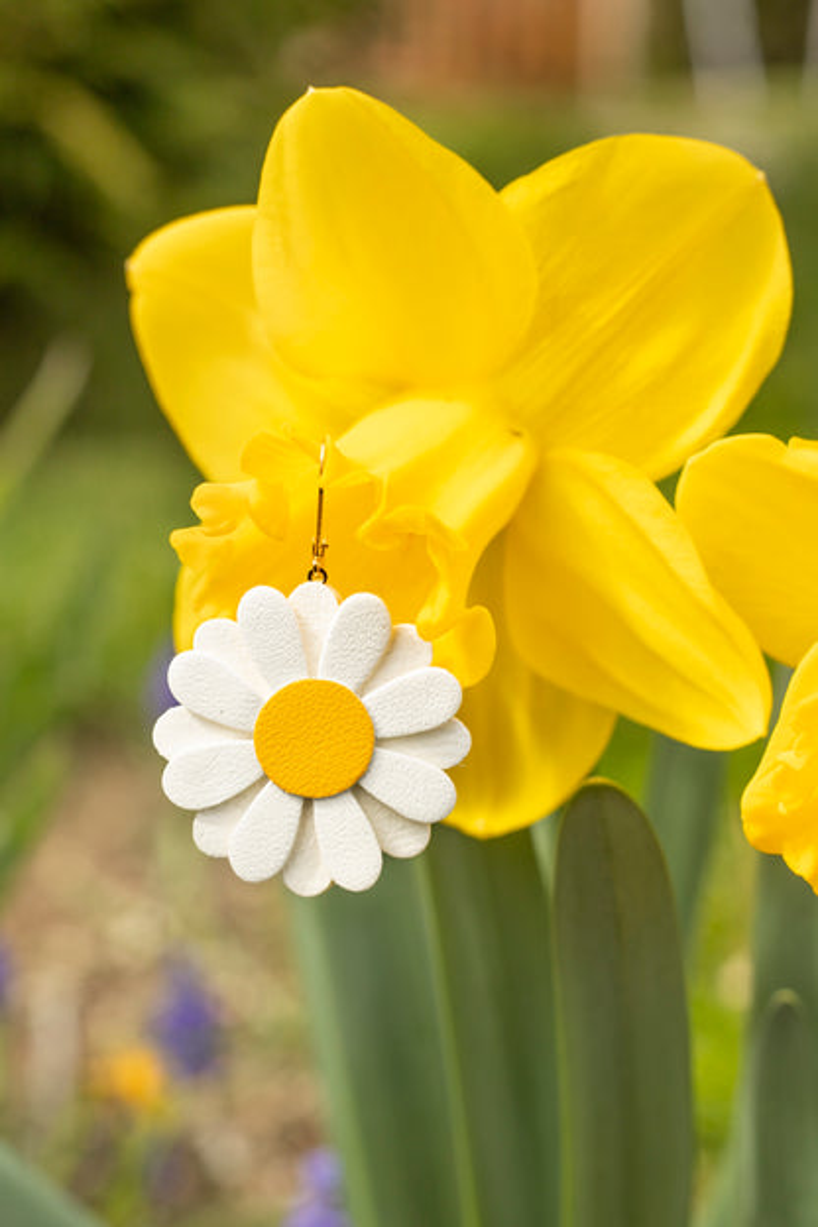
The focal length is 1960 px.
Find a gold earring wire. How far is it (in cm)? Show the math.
Pixel: (319, 527)
Edges: (319, 583), (323, 443)
Size in pixels = √((323 − 319)² + (583 − 443)²) = 140 px
True size ≈ 1.7 cm
Distance from the camera = focal length × true size ÷ size in pixels = 1960 × 1.7 ÷ 140 = 23.8 cm
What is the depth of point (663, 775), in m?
0.311
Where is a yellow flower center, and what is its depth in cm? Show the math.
Pixel: (313, 738)
Edges: (254, 728), (374, 746)
Size in pixels = √((374 − 254)² + (746 − 728)²) = 121 px
True size ≈ 1.4 cm
Distance from the camera = focal length × true size ÷ size in pixels = 1960 × 1.4 ÷ 121 = 22.7 cm
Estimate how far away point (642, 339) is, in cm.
23.9
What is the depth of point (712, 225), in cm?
22.9
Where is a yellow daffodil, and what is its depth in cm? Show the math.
Pixel: (478, 419)
Edges: (278, 130), (720, 744)
Size in pixels = √((720 − 278)² + (744 − 130)²) = 757 px
True size ≈ 9.1 cm
Distance from the camera = focal length × true size ÷ size in pixels = 1960 × 9.1 ÷ 757 = 23.6 cm
